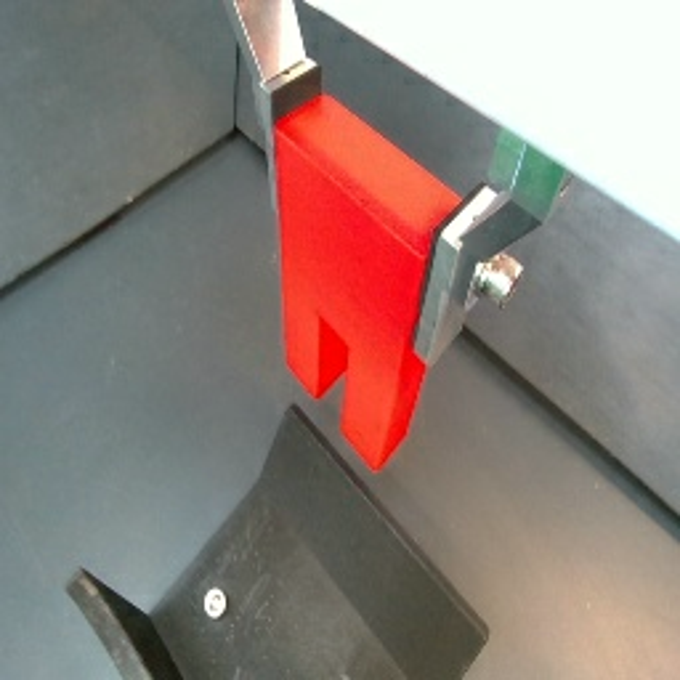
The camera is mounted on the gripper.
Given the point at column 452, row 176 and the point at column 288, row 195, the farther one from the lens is the point at column 452, row 176.
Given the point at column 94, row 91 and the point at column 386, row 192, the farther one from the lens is the point at column 94, row 91.
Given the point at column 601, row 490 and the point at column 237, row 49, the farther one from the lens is the point at column 237, row 49.
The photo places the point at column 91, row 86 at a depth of 306 mm.
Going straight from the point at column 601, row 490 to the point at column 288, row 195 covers 219 mm.
